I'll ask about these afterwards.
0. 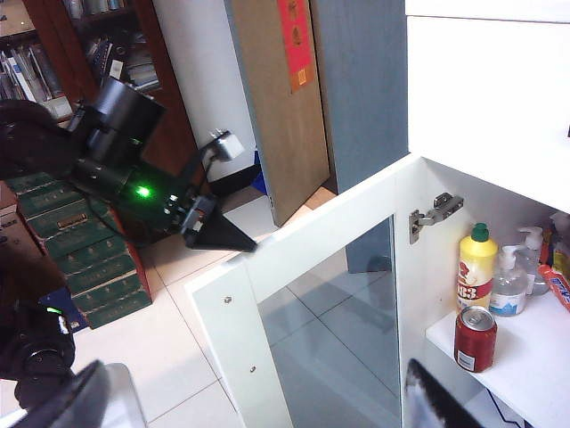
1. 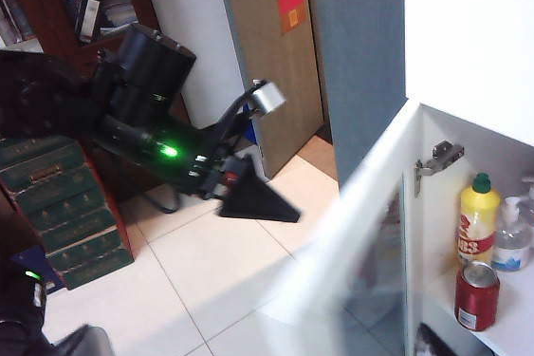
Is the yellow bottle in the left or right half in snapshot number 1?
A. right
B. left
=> A
